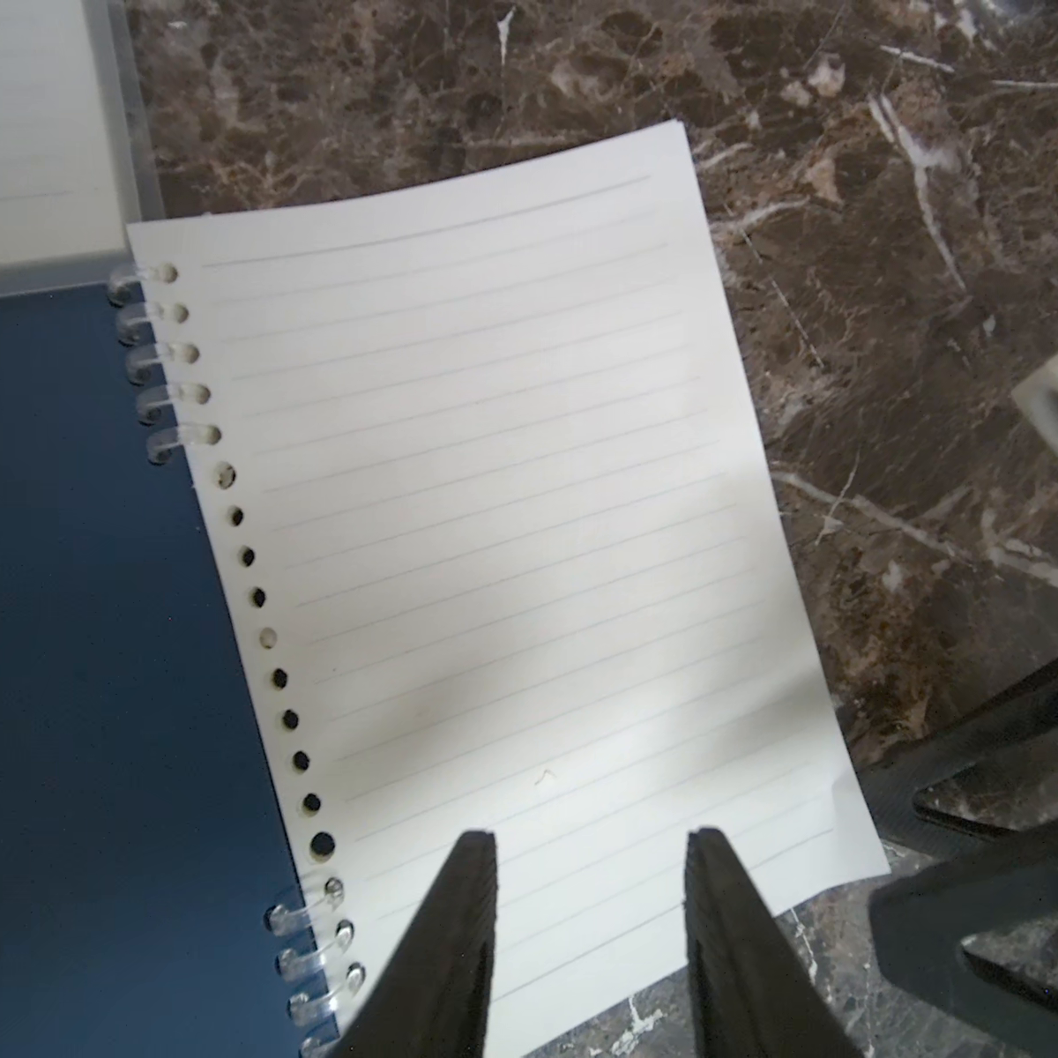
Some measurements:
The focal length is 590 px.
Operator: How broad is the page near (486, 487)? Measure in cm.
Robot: 15.0 centimetres
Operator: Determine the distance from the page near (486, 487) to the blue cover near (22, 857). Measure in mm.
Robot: 131 millimetres
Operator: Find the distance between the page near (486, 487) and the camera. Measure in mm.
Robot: 163 millimetres
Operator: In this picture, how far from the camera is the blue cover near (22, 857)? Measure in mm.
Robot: 133 millimetres
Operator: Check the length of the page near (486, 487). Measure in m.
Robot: 0.214 metres
